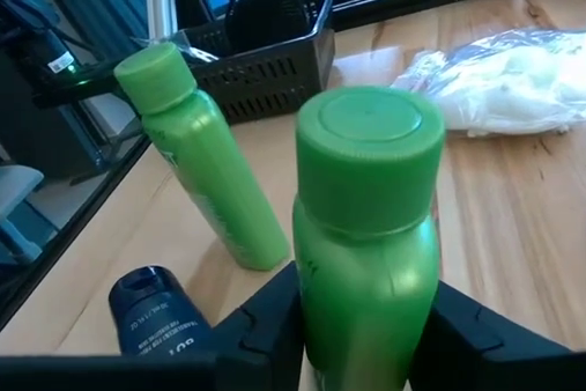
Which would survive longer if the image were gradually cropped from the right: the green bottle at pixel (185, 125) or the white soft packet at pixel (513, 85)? the green bottle
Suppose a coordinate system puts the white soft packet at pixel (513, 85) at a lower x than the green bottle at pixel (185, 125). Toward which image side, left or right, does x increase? left
